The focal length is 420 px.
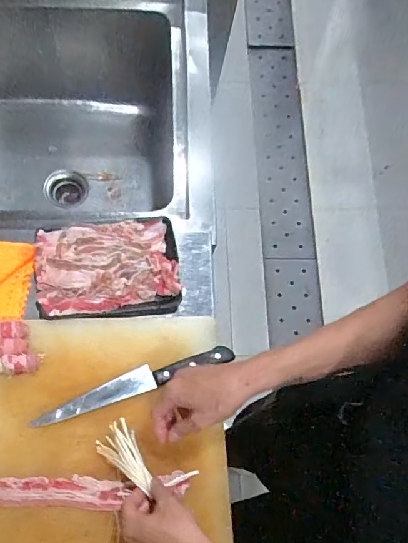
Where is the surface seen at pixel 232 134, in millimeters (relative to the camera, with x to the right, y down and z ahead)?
(83, -470, 1777)

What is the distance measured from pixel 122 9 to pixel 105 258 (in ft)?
2.107

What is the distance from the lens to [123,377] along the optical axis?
1.923 feet

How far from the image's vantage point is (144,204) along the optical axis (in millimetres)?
1162

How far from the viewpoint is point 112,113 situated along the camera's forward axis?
4.024ft

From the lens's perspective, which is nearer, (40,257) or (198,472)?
(198,472)

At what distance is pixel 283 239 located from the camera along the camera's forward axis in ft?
5.577

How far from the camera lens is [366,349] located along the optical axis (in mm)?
459

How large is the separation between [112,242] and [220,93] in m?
1.314

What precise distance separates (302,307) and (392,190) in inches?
22.82

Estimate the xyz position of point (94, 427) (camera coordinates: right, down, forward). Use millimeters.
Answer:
(-154, 219, 552)

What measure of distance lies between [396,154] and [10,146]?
1.527 m

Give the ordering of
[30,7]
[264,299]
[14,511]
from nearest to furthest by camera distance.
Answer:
1. [14,511]
2. [30,7]
3. [264,299]

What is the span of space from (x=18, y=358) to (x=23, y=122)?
78.1cm

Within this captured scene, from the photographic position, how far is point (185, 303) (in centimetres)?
68.7

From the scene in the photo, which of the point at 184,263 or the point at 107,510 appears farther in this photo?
the point at 184,263

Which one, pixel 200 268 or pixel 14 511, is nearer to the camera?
pixel 14 511

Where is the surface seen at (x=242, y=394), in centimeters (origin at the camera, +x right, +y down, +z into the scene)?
(4.3, 13.4, 45.3)

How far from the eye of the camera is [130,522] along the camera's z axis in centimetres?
42.3

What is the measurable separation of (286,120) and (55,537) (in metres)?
1.775

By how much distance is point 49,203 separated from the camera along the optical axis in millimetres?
1174

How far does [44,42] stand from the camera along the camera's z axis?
1152 mm

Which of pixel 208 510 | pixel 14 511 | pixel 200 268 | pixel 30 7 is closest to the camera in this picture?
pixel 14 511
